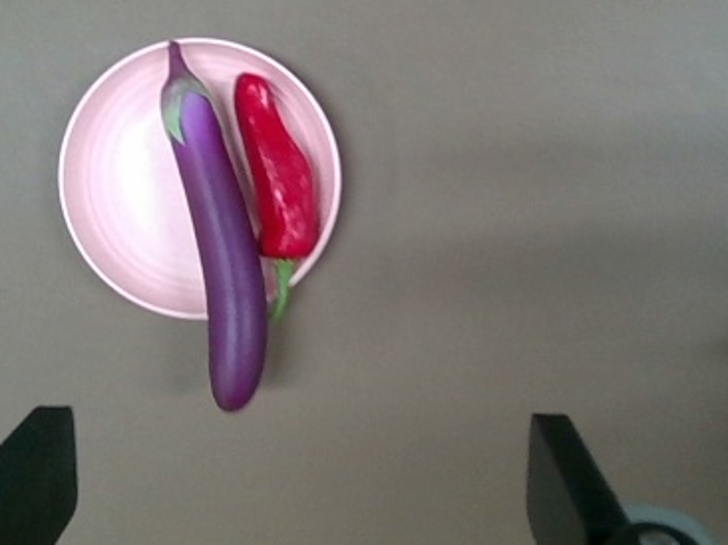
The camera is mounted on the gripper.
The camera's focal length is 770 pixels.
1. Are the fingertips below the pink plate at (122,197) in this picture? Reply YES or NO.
YES.
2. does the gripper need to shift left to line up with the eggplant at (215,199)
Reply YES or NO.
YES
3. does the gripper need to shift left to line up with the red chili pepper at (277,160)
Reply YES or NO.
YES
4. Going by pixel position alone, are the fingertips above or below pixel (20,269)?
The fingertips appear below pixel (20,269) in the picture.
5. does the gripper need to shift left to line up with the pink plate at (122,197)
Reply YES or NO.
YES
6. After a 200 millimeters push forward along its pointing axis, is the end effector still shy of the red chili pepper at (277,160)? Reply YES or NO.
YES
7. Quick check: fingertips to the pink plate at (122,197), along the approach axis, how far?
Estimated 40.2 centimeters.
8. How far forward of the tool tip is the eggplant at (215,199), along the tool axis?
35.3 centimeters along the approach axis.
